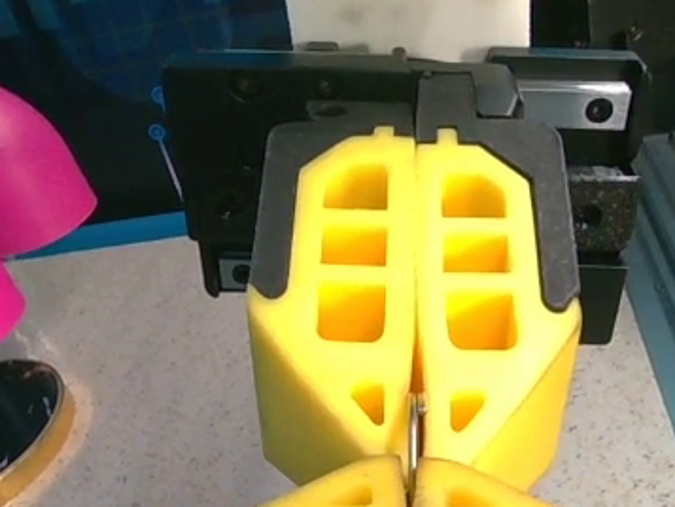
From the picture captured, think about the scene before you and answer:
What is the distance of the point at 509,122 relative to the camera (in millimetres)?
129

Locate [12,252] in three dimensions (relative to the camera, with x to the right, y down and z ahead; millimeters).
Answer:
(-216, -1, 509)

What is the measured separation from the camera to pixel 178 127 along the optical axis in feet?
0.500

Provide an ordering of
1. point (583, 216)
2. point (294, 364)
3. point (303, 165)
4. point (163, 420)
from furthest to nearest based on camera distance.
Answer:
point (163, 420)
point (583, 216)
point (303, 165)
point (294, 364)

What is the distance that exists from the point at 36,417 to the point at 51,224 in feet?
0.481

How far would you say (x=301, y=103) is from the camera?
0.482 ft

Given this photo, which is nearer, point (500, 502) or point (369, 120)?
point (500, 502)

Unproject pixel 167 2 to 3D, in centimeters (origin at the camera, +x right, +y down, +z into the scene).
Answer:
(-16.1, -24.0, 71.1)

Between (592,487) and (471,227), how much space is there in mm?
343

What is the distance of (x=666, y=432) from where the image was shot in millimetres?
422

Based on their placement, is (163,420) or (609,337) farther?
(163,420)

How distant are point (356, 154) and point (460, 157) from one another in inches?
0.70

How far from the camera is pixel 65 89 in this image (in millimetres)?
777

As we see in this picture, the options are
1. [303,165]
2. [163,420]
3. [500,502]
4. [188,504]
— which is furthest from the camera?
[163,420]

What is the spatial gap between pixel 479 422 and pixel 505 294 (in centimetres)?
2.1

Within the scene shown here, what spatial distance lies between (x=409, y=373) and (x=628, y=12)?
0.173 meters

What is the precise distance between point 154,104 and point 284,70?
66.6cm

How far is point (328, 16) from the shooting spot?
6.06 inches

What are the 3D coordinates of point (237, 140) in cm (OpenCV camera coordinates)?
(-2.0, -2.3, 15.3)

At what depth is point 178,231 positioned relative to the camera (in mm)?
787

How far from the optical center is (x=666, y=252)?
562 millimetres

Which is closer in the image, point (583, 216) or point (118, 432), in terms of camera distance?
point (583, 216)

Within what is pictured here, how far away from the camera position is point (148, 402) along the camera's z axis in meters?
0.568
